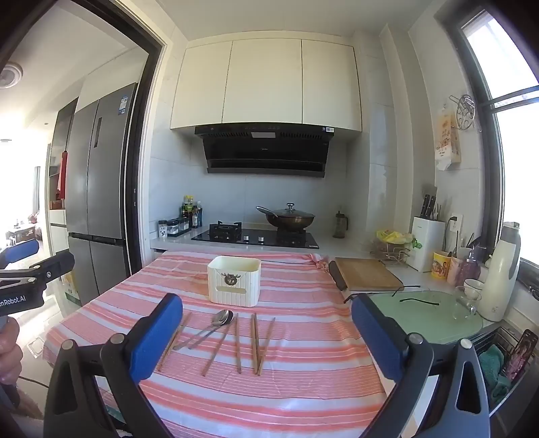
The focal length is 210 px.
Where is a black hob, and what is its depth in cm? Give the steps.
Pixel: (225, 233)
Opposite edges: (207, 230), (313, 239)
Span in the image = √((313 - 207)² + (239 - 230)²) = 106 px
Real span ≈ 70.2 cm
Depth = focal length · real span / span in the image = 210 · 70.2 / 106 = 139.1 cm
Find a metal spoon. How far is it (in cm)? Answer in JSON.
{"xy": [221, 315], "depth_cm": 54.6}
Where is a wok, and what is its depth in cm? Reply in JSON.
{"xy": [289, 219], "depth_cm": 120.8}
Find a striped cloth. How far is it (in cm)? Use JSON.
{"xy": [319, 385], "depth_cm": 32.2}
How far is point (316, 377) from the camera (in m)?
0.35
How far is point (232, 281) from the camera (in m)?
0.62
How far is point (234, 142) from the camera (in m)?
1.34
